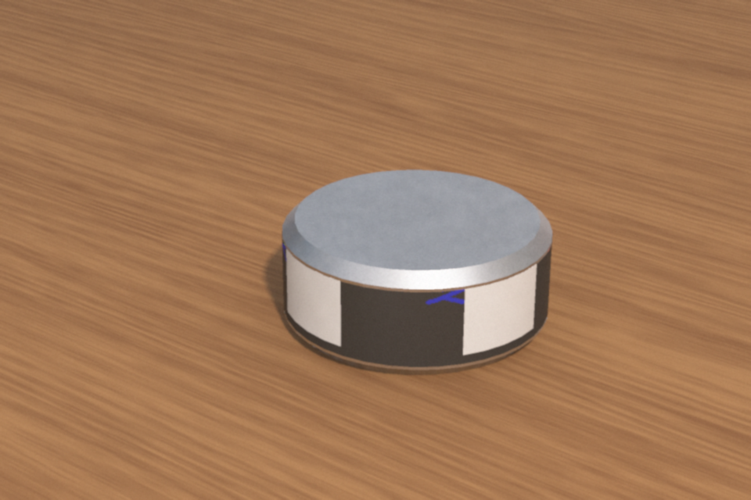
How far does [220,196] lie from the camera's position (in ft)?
1.931

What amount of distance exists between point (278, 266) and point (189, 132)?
135mm

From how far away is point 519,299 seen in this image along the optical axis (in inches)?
18.34

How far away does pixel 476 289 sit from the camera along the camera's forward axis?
1.489ft

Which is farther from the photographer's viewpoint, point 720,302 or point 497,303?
point 720,302

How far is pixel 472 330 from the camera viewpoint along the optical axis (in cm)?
46.0

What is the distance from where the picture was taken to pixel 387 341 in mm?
459

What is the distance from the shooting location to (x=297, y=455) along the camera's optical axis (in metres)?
0.427

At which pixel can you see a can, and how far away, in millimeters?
[416,271], 452 millimeters

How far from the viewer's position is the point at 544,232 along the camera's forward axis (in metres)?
0.480

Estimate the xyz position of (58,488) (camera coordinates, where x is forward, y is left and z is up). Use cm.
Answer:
(41.2, 8.4, -6.3)

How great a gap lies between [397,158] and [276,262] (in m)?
0.105

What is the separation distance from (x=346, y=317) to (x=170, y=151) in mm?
194

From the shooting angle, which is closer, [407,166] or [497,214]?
[497,214]

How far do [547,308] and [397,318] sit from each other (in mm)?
58

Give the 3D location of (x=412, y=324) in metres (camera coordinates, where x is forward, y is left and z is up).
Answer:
(0.455, -0.011, -0.022)

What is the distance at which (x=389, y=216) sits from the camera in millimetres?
487

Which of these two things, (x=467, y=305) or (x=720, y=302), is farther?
(x=720, y=302)
